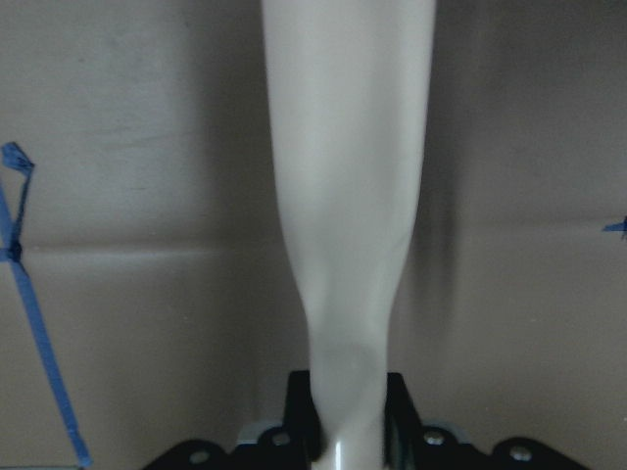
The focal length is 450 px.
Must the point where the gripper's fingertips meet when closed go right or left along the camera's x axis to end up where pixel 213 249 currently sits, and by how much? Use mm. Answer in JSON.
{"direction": "left", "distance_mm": 79}

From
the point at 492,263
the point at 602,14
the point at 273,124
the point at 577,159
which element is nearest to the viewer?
the point at 273,124

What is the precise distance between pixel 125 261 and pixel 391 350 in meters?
0.19

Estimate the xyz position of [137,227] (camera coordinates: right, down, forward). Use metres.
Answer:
(-0.112, -0.006, 0.287)

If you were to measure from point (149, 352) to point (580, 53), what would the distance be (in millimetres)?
332

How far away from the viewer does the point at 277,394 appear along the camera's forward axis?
34.6 centimetres

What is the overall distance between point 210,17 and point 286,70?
12.9 cm

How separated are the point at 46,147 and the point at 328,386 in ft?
0.75

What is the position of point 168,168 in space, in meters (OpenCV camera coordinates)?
(-0.088, -0.041, 0.272)

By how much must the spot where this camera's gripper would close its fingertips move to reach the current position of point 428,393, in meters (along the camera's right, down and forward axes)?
(0.074, 0.063, 0.189)

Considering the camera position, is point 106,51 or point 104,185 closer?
point 106,51

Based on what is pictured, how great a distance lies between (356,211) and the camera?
13.5 cm

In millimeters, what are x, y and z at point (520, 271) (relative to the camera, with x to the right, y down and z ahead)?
(138, 23, 307)

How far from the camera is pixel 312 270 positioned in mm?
138

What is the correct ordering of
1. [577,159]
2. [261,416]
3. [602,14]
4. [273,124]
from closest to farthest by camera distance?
[273,124] < [602,14] < [577,159] < [261,416]

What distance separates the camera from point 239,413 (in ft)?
1.16

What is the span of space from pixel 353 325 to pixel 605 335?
0.934ft

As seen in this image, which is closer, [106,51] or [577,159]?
[106,51]

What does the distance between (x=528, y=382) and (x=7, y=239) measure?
0.38 meters

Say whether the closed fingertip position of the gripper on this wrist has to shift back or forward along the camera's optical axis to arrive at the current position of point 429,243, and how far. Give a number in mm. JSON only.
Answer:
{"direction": "forward", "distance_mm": 136}

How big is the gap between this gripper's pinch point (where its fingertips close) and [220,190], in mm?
162

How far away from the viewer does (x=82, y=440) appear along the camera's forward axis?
361mm

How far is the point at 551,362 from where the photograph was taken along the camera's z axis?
13.39 inches

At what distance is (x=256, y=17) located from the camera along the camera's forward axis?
0.24 m

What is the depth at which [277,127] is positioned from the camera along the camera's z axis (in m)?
0.14

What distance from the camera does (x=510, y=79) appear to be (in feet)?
0.84

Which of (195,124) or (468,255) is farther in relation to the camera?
(468,255)
